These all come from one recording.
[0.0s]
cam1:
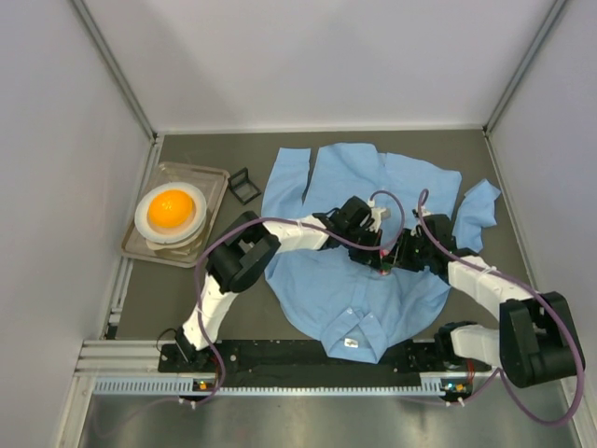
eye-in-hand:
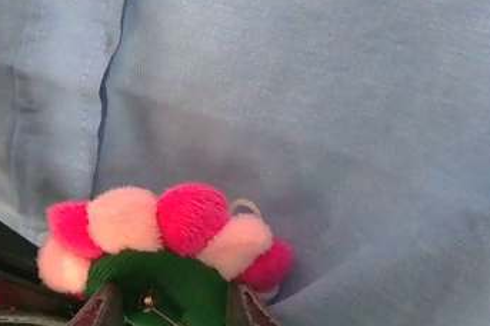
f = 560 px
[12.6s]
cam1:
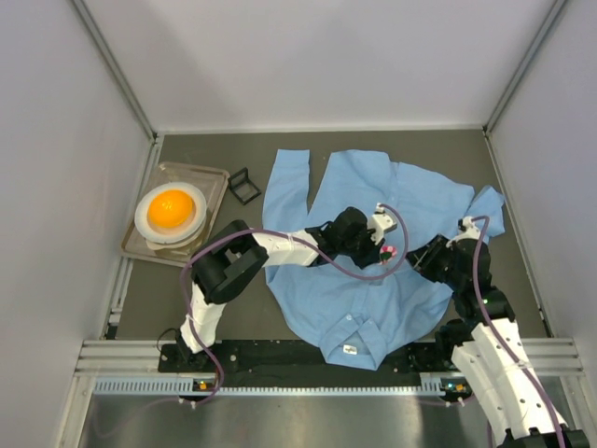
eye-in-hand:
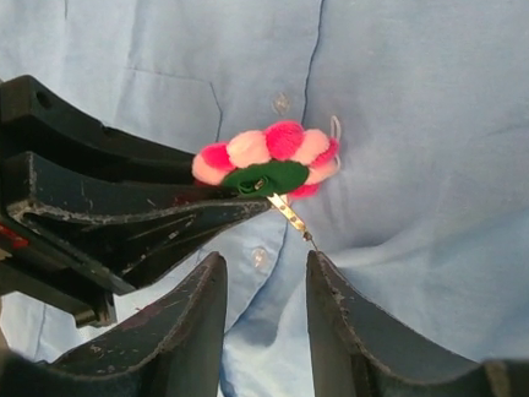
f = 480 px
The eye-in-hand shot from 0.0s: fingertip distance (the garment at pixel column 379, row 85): 72 mm
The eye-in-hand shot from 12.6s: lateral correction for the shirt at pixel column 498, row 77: 94 mm right
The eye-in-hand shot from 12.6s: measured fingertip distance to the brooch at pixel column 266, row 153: 63 mm
